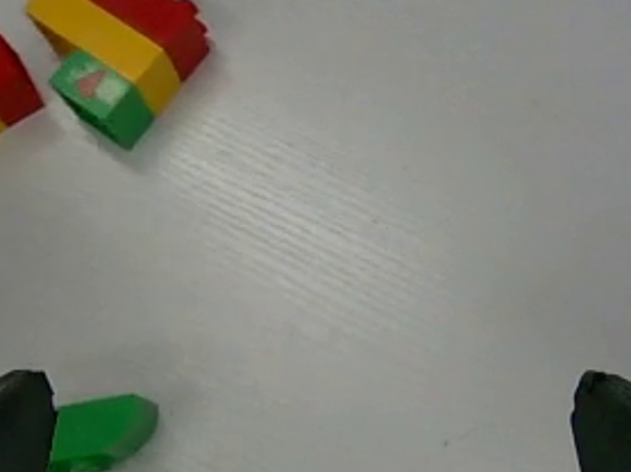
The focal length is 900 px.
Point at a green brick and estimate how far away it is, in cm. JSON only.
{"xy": [101, 98], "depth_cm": 35.1}
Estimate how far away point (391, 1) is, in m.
0.382
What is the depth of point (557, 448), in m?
0.325
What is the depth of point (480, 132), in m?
0.361
